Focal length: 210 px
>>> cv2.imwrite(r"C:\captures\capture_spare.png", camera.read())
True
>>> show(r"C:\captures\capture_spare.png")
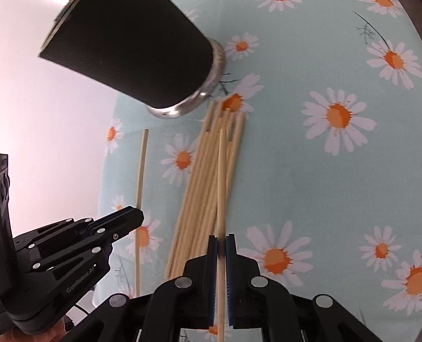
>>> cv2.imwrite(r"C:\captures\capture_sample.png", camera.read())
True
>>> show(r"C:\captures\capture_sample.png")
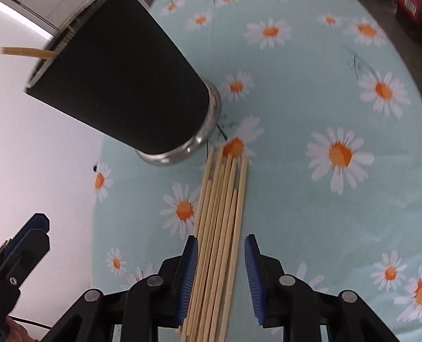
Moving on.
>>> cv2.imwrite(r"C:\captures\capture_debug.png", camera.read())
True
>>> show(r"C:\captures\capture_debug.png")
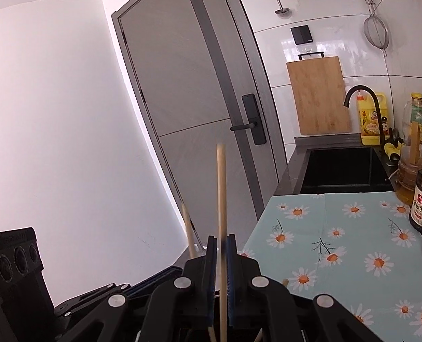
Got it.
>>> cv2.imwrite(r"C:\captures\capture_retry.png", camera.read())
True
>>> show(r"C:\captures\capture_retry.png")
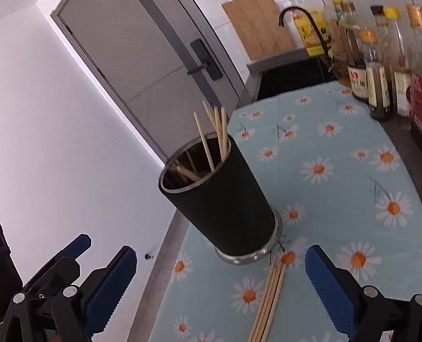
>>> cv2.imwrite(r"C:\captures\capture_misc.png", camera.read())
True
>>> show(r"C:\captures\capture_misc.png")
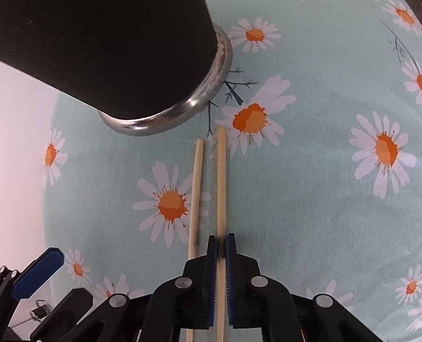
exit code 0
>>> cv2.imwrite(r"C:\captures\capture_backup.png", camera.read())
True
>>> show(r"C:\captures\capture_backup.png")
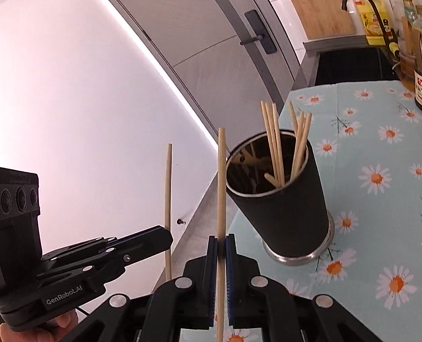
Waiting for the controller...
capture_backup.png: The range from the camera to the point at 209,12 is 97.3 cm.
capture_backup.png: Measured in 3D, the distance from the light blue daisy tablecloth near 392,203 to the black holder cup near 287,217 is 20.8 cm.
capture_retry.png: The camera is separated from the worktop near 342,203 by 27.3 cm.
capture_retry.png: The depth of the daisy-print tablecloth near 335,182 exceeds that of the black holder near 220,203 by 8.0 cm.
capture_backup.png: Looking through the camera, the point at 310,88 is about 59.5 cm away.
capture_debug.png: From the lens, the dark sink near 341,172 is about 84.3 cm away.
